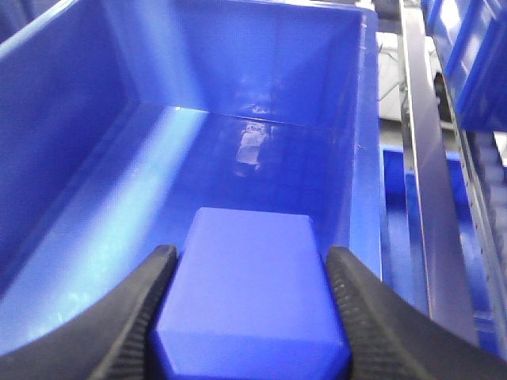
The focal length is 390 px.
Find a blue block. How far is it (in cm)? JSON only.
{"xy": [249, 310], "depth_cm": 8.6}
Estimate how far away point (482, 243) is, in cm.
47.1
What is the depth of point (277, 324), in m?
0.08
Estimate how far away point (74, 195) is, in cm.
46.8
